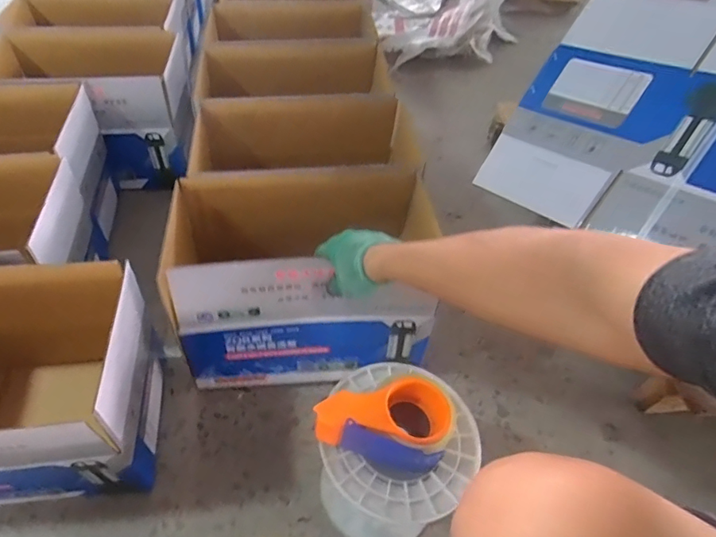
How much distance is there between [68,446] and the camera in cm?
51.8

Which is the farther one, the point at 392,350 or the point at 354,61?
the point at 354,61

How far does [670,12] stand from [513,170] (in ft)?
1.084

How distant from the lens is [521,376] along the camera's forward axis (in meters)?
0.891

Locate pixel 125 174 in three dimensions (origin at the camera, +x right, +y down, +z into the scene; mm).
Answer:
(-545, -220, 1050)

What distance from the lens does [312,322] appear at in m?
0.716

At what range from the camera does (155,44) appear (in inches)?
40.81

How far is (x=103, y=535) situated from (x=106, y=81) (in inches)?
32.00

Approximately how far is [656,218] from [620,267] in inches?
18.72

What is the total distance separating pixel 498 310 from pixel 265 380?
0.492 metres

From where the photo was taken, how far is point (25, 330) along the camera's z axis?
0.676 metres

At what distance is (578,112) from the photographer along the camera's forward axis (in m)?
0.852

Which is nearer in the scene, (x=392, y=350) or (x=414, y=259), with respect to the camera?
(x=414, y=259)

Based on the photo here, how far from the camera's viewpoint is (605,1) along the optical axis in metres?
0.854

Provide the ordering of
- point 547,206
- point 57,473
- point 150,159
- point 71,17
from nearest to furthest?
1. point 57,473
2. point 547,206
3. point 150,159
4. point 71,17

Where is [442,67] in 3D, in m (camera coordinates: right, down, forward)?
(0.259, -0.631, 1.512)

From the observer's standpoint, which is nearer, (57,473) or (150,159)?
(57,473)

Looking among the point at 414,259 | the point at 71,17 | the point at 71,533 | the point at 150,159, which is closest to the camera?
the point at 414,259

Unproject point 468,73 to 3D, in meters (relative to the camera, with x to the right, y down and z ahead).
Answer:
(0.346, -0.622, 1.542)

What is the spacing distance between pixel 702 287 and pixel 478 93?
4.523 ft

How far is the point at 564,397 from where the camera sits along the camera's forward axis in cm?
87.0

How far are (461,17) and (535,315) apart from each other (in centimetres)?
143.6

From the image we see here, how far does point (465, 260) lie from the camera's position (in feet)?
1.497
